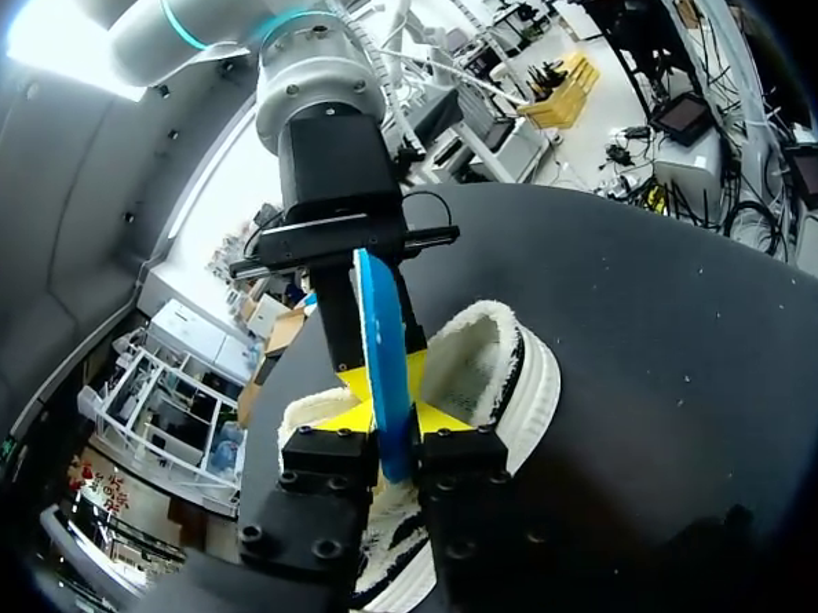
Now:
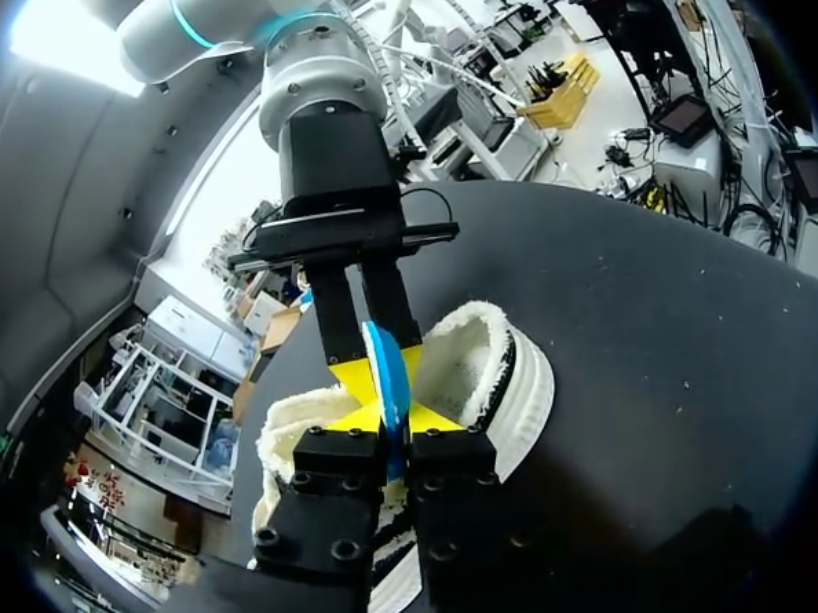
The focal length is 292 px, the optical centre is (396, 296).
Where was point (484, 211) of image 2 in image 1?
[489, 213]
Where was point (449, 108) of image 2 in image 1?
[450, 109]
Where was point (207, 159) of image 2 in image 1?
[208, 162]
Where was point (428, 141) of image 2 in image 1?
[430, 142]
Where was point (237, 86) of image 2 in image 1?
[238, 89]
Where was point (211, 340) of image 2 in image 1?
[214, 344]
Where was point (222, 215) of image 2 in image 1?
[224, 218]
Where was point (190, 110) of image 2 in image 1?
[191, 114]
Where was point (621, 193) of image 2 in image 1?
[622, 192]
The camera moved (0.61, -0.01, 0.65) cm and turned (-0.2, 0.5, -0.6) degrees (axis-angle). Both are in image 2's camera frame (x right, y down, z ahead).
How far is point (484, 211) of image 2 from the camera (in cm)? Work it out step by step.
In image 1: (489, 213)
Lens distortion: small
With the camera's turn undone = (489, 213) rotated by (0.2, -0.5, 0.6) degrees = (487, 213)
Shift in x = 487 - 484 = 3 px, too small to triangulate
Depth ≈ 28.8 cm
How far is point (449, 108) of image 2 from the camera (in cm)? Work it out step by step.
In image 1: (450, 109)
Lens distortion: too large to triangulate
Depth ≈ 107.8 cm
